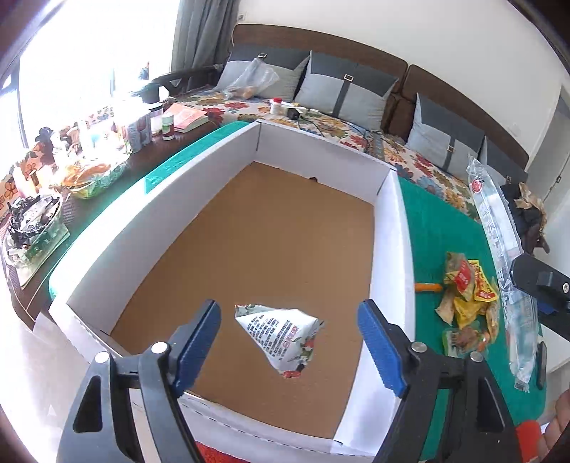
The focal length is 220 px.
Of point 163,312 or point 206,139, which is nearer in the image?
point 163,312

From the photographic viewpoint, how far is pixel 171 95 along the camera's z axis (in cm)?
104.1

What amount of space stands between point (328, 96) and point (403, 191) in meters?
0.907

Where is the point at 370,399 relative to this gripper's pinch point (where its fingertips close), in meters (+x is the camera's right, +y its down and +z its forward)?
(0.079, 0.114, 0.030)

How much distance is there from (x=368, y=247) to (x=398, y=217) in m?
0.097

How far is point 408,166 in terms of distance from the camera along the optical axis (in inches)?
35.52

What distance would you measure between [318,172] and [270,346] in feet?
1.328

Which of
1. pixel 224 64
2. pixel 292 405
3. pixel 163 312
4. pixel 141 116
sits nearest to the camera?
pixel 292 405

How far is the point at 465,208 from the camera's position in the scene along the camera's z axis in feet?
2.716

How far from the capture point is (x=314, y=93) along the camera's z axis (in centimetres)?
110.2

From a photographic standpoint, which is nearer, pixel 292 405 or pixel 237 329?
pixel 292 405

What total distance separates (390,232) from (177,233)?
315 millimetres

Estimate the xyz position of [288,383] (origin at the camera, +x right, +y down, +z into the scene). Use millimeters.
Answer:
(0, 153, 207)

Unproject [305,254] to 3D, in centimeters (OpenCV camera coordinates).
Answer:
(2.6, 1.5, 33.1)

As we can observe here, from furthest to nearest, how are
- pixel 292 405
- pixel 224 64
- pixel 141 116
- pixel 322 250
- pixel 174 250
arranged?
pixel 224 64
pixel 141 116
pixel 322 250
pixel 174 250
pixel 292 405

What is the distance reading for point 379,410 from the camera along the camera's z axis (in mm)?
133

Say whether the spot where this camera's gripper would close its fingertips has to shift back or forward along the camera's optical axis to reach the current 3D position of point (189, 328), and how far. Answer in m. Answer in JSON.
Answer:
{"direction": "back", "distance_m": 0.051}

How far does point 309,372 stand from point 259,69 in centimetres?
149.1

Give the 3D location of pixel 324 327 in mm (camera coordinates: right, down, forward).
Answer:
(46, 105, 261)

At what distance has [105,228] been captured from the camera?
280 mm

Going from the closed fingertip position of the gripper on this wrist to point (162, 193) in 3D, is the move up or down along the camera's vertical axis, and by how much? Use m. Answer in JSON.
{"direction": "up", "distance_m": 0.095}

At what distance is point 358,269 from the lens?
33.6cm

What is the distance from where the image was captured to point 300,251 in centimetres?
33.2

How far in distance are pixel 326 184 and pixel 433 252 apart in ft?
0.941

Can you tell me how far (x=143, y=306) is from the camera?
219 millimetres

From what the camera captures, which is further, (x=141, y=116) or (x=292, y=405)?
(x=141, y=116)

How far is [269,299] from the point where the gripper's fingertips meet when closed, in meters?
0.146
